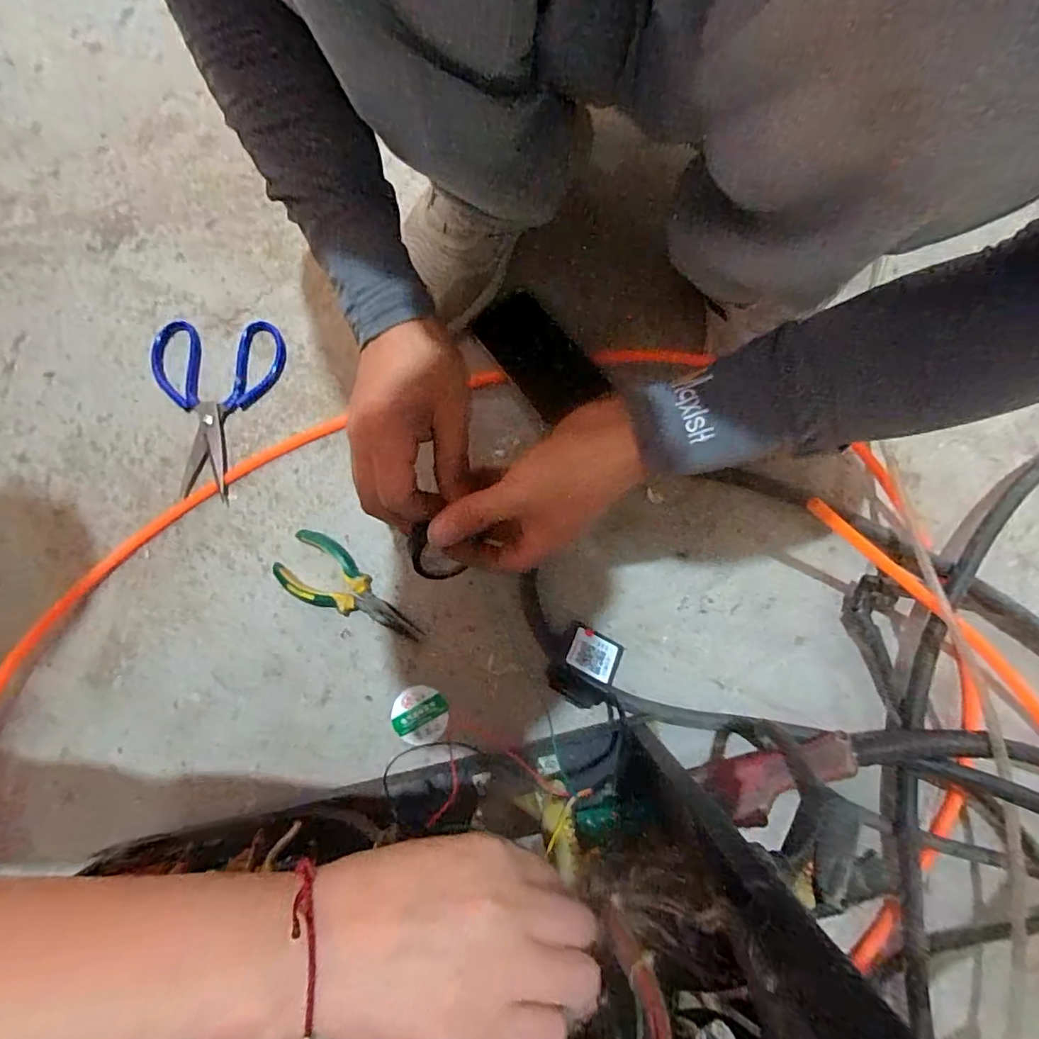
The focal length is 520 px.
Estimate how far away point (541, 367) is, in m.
0.51
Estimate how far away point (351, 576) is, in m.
0.50
